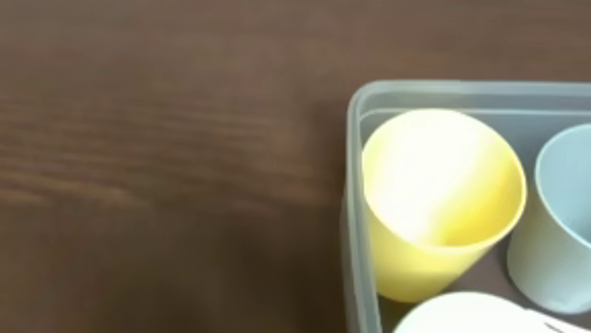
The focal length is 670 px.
distance from point [68, 186] to the yellow cup at [436, 199]? Answer: 8.3 in
